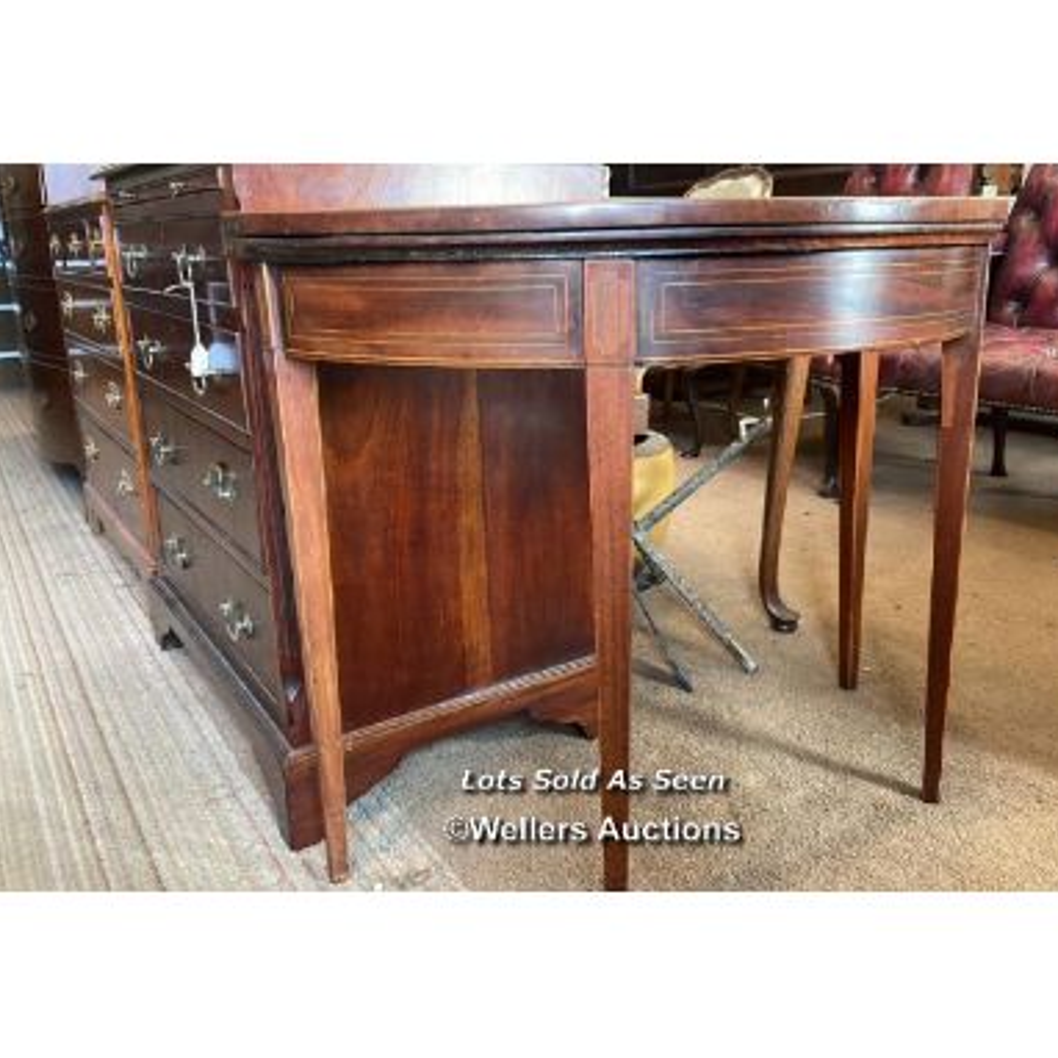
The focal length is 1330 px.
Question: What is the distance between the metal stand in background at [674, 574] and the wooden side table leg at [613, 516], measured point to point in cm? Roughly is fine. Don't use digits.
Answer: eighty-five centimetres

Question: What's your best estimate of how long the wooden side table leg at [613, 516] is in cm? Roughly is fine. Don't use digits.
Answer: sixty-four centimetres

Question: Which is farther from the spot the photo was taken from, the chest of drawers at [231, 422] or the wooden side table leg at [613, 516]?
Answer: the chest of drawers

Question: check: width of the wooden side table leg at [613, 516] < 1.7 centimetres? Return a boolean.
Answer: false

Question: Let me know whether the chest of drawers at [231, 422] exceeds 210 centimetres in width. Return a boolean.
Answer: false

